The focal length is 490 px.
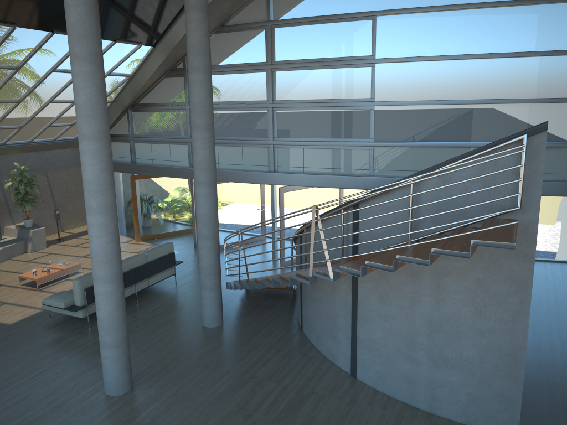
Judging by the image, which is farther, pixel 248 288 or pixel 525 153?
pixel 248 288

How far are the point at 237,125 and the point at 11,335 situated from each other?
22.2 ft

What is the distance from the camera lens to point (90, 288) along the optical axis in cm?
875

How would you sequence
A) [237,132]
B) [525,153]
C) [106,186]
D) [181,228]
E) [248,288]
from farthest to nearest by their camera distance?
1. [181,228]
2. [237,132]
3. [248,288]
4. [106,186]
5. [525,153]

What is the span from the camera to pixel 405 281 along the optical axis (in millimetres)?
6118

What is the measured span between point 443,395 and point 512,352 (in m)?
1.05

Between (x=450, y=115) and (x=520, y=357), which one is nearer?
(x=520, y=357)

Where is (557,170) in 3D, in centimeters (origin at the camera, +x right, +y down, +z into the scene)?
(555, -86, 995)

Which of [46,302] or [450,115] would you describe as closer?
[46,302]

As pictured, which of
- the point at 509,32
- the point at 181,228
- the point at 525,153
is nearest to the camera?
the point at 525,153

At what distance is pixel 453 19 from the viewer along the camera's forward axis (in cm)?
992

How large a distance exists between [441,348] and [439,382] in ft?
1.48

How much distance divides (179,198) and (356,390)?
971cm

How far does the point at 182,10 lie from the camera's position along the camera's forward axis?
10324 millimetres

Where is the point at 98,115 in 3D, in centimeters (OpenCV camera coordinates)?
(-225, -118, 597)

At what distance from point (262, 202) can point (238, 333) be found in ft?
20.3

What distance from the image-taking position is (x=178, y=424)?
20.0 ft

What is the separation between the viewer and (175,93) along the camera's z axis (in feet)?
43.1

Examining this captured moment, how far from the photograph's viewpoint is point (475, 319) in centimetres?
567

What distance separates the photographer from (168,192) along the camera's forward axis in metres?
14.8

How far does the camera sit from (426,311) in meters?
6.00

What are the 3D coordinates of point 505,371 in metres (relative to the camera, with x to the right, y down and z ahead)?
(2.54, 1.82, 5.62)

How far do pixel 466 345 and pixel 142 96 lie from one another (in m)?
11.2
